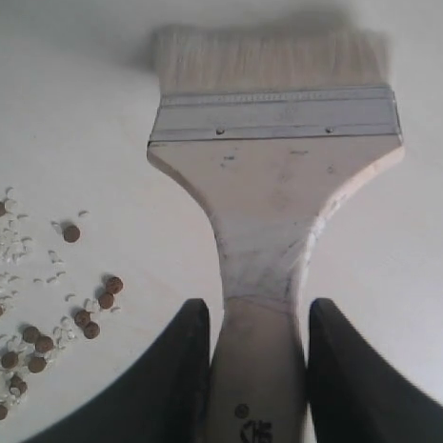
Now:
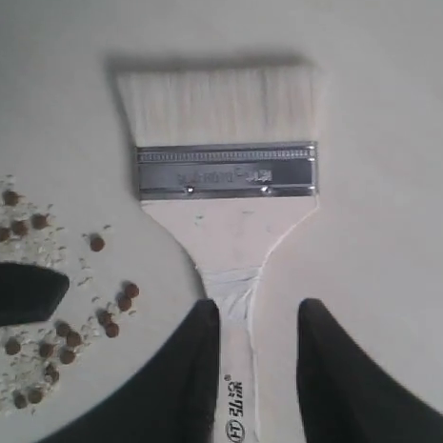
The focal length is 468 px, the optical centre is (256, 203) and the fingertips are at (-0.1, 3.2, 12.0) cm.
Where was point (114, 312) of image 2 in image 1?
[93, 309]
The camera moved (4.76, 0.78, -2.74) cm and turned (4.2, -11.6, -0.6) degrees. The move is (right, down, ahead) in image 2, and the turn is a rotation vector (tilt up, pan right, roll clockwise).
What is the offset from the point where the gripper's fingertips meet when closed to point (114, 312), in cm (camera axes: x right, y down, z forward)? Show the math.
In image 1: (93, 309)
Lens distortion: small
Without the rotation = (93, 309) rotated by (-4.2, 11.6, 0.6) degrees = (190, 339)
Parallax in x = 190 - 114 = 76 px
Pixels from centre = 190 - 256 = -66 px
Depth = (focal length × move right - pixels from centre × move ahead) / parallax = (468 × 4.76 - (-66) × (-2.74)) / 76 = (2227.68 - 180.84) / 76 = 2046.84 / 76 = 26.9 cm
Right of the camera = (x - centre x) × depth / focal length = (114 - 256) × 26.9 / 468 = -8.2 cm
Down from the camera = (y - centre y) × depth / focal length = (312 - 203) × 26.9 / 468 = 6.3 cm
Offset = (right, down, depth) - fingertips = (-8.2, 6.3, 26.9) - (-0.1, 3.2, 12.0) = (-8.1, 3.1, 14.9) cm
Would closing now pinch that exact spot? no
